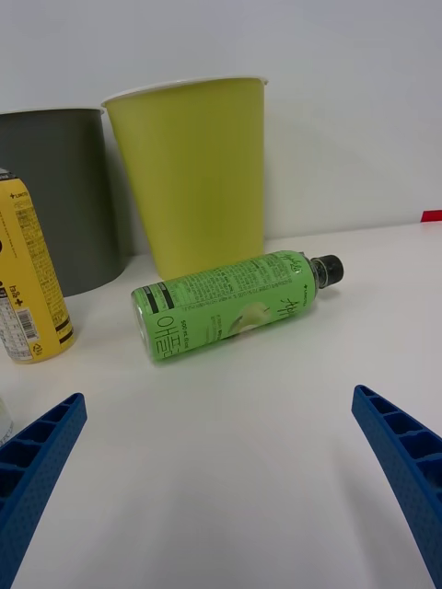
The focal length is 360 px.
Q1. How wide is the green plastic bottle located at x=234, y=302, for grasping purposes? No need to be exact.
A1. 6 cm

Q2. Depth-wise, which is further back, the light green bin located at x=195, y=174 or the yellow-labelled bottle located at x=28, y=272?
A2. the light green bin

Q3. What's farther from the viewpoint: the green plastic bottle located at x=234, y=302 or the gray bin located at x=55, y=209?
A3. the gray bin

